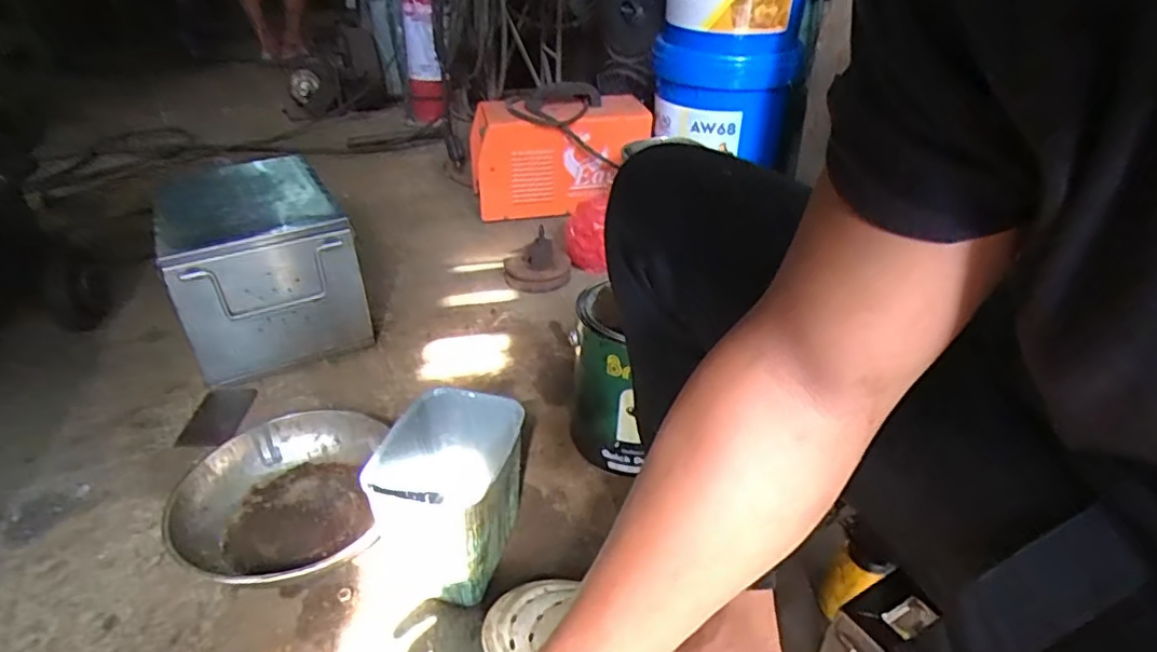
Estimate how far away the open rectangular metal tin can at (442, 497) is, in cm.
67.9
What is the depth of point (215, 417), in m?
0.939
